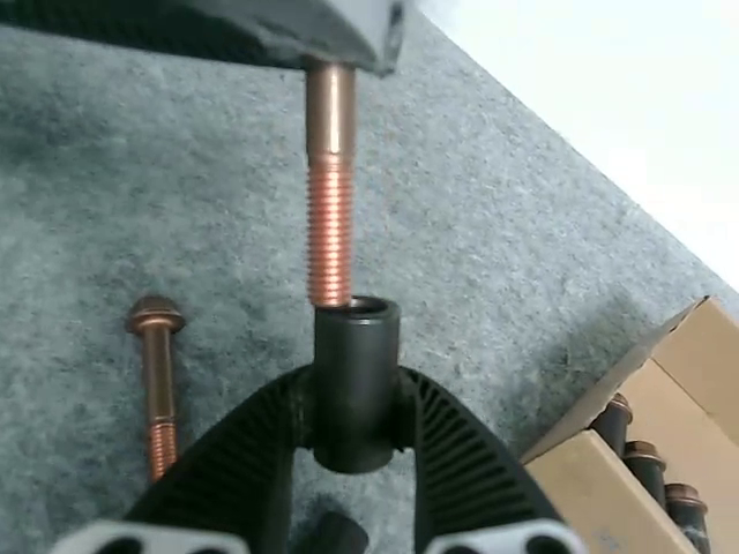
[request] What is the direct line distance between the spot at pixel (417, 302) and the spot at pixel (17, 195)? Report lengths in mm.
[reply] 170
[request] Which of the spot at pixel (367, 52) and the spot at pixel (17, 195) is at the front, depth-wise?
[reply] spot at pixel (367, 52)
[request] Give the depth of the spot at pixel (143, 346) relative to the camera. Report lengths in mm.
[reply] 180
[request] Which is the closer of the two, the spot at pixel (417, 302) or the spot at pixel (495, 40)?
[reply] spot at pixel (417, 302)
[request] depth from camera for the spot at pixel (352, 94)
Report lengths in mm.
[reply] 99
[request] What's the camera's distance to the spot at pixel (247, 179)? Report lengths in mm.
[reply] 253
[request] The spot at pixel (367, 52) and the spot at pixel (143, 346): distance? Report lengths in mm.
[reply] 138
